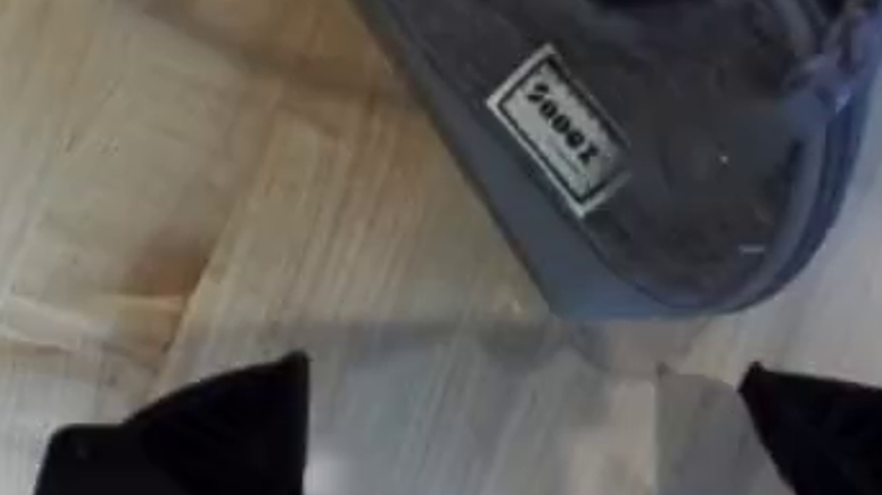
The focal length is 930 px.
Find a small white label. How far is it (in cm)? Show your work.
Location: (547, 111)
Opposite edges: (516, 71), (612, 191)
Apparent size = √((612 - 516)² + (191 - 71)²) = 154 px
True size ≈ 3.5 cm
Depth = focal length · true size / apparent size = 930 · 3.5 / 154 = 21.1 cm
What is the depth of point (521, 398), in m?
0.255
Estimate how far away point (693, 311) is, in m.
0.224
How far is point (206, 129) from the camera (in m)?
0.260
